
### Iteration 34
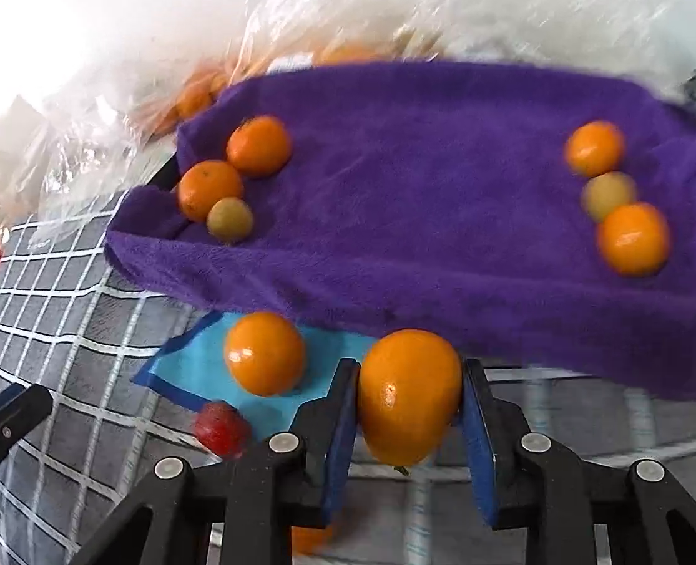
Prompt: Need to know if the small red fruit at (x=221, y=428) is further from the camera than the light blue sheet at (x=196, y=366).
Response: No.


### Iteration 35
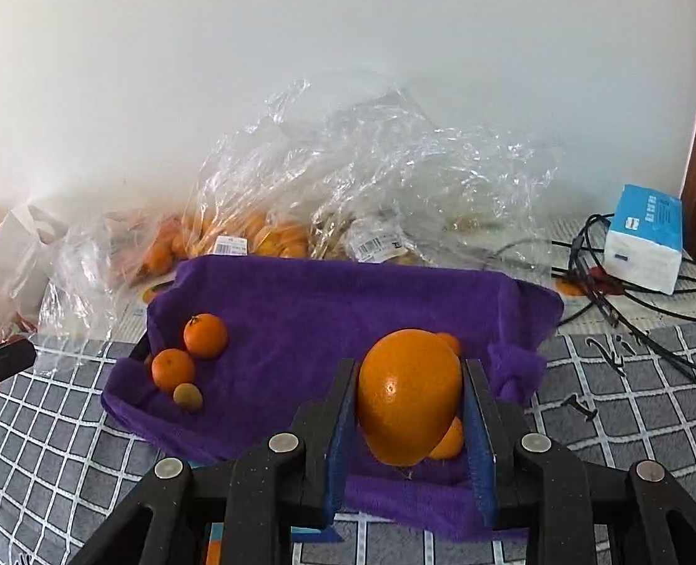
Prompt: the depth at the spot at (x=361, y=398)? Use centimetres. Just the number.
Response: 10.5

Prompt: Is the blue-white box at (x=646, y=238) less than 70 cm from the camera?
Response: Yes.

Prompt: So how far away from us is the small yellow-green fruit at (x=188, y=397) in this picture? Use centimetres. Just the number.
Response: 29.2

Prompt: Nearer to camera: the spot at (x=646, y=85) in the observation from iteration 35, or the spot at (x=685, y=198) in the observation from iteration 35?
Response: spot at (x=646, y=85) in the observation from iteration 35

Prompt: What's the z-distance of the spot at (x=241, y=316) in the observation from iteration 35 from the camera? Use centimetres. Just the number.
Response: 38.2

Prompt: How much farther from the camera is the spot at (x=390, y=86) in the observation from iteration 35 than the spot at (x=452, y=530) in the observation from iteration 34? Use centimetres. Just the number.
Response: 29.2

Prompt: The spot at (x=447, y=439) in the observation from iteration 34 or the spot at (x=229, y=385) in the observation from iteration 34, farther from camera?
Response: spot at (x=229, y=385) in the observation from iteration 34

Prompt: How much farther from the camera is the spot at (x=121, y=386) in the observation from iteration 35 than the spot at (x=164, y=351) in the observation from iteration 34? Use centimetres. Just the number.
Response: 11.6

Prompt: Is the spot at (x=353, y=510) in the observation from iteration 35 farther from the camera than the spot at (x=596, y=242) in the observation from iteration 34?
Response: Yes.

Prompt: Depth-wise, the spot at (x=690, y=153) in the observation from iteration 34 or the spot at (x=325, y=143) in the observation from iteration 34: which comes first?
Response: spot at (x=690, y=153) in the observation from iteration 34

